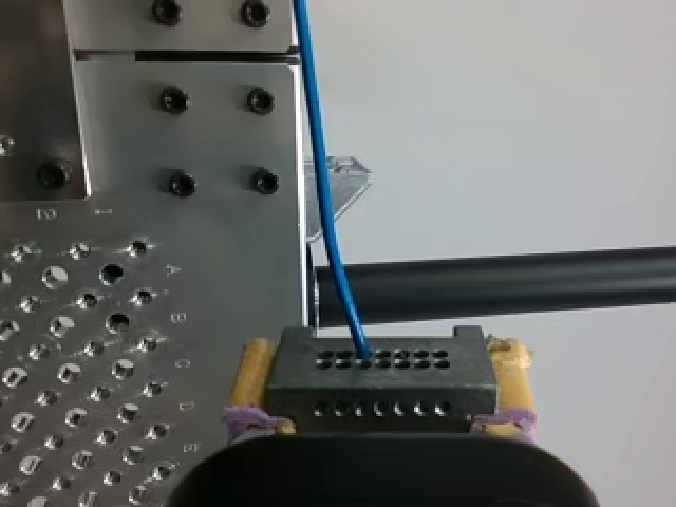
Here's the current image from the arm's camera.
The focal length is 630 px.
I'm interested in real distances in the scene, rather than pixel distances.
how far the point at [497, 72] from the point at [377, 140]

4.0 inches.

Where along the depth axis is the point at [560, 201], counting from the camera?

19.7 inches.

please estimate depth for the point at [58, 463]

10.5 inches.

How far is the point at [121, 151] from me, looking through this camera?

9.4 inches.

